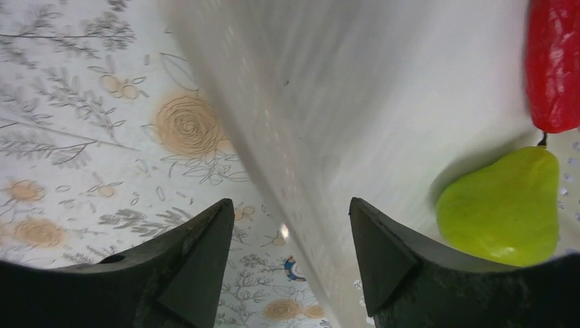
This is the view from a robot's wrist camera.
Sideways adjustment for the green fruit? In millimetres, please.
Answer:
Roughly 141 millimeters to the right.
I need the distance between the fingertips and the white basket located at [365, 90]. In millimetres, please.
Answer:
Around 87 millimeters, I'd say.
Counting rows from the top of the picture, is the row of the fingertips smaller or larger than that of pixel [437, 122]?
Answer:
The row number is larger for the fingertips.
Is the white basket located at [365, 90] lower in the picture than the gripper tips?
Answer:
No.
